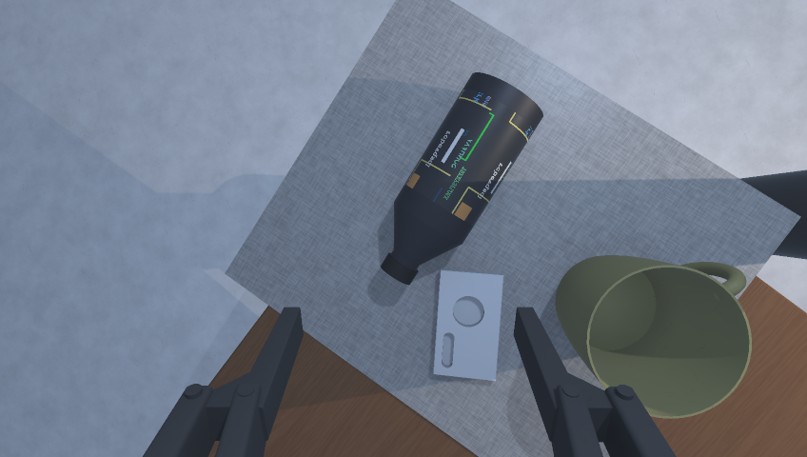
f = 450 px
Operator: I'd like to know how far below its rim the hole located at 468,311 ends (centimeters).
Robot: 0.8 centimeters
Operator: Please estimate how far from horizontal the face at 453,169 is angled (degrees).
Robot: 5°
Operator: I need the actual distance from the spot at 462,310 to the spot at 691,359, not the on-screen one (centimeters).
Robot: 17.6 centimeters
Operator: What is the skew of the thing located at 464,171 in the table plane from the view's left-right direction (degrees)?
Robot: 58°
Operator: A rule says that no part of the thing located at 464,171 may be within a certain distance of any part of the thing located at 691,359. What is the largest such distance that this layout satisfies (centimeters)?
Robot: 8.8 centimeters
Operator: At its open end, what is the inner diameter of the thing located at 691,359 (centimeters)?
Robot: 9.2 centimeters
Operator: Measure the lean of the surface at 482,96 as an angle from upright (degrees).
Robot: 65°
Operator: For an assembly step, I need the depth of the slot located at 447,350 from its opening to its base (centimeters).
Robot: 0.8 centimeters
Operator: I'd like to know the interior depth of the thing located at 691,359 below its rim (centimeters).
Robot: 11.8 centimeters
